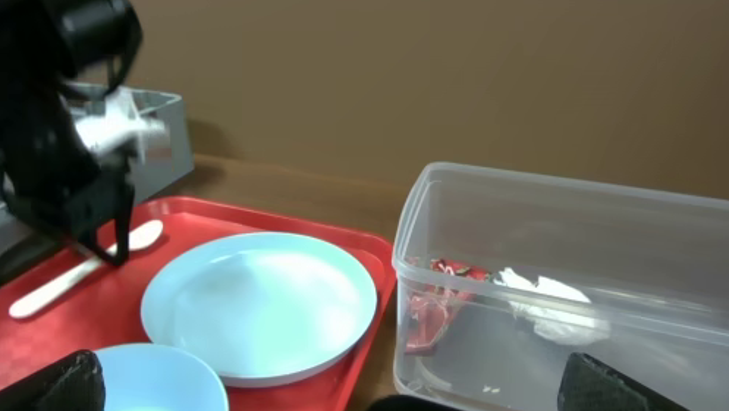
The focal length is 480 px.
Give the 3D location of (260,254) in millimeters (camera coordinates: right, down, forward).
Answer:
(-100, 47, 448)

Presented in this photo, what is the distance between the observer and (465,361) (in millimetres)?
300

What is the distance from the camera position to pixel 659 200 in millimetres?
392

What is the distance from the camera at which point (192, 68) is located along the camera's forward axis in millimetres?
647

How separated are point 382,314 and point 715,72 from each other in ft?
1.389

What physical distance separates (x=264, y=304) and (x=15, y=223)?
0.233 metres

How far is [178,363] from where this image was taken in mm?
276

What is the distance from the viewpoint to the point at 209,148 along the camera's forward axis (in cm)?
69.6

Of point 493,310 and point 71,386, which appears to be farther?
point 493,310

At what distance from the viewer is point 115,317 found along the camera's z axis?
0.366 metres

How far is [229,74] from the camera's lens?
637 millimetres

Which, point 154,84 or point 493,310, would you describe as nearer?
point 493,310

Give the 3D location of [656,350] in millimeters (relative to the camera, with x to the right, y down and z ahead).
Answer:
(151, 75, 257)

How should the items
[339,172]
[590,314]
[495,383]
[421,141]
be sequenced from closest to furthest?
[590,314], [495,383], [421,141], [339,172]

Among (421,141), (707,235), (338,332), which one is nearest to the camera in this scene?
(338,332)

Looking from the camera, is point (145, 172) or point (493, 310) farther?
point (145, 172)

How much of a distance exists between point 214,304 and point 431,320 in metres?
0.187

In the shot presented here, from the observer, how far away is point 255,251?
450mm

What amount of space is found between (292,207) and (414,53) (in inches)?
9.17

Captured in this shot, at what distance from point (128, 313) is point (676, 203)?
17.51 inches

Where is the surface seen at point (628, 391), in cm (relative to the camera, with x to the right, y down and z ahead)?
(4.2, 2.9, 7.8)

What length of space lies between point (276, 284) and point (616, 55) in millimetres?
424

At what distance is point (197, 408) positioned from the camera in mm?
272
